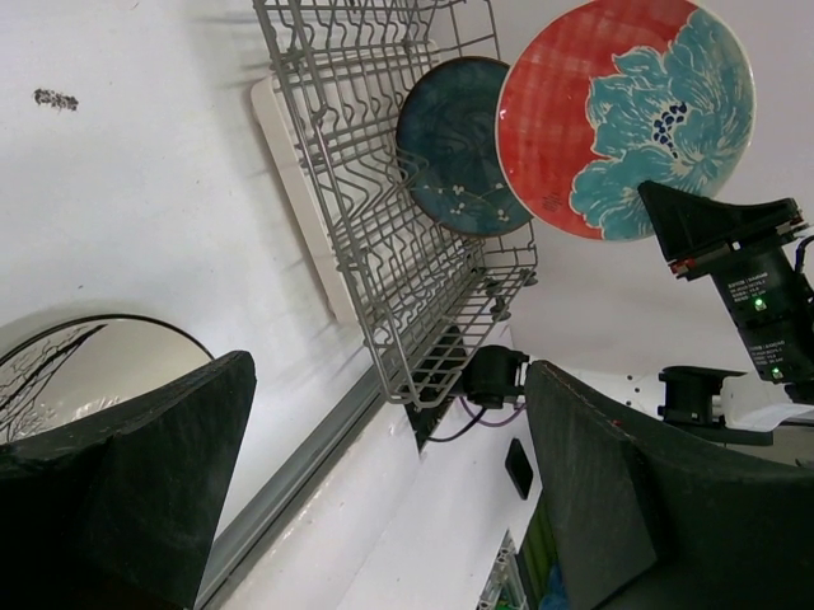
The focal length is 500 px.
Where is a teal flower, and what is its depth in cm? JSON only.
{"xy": [670, 117], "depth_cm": 43.6}
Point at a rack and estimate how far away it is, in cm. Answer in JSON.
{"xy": [372, 47], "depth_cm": 60.2}
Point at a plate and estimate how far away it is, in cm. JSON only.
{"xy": [631, 92], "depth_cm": 43.8}
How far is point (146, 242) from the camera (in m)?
0.42
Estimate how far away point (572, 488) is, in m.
0.10
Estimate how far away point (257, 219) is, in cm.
51.5
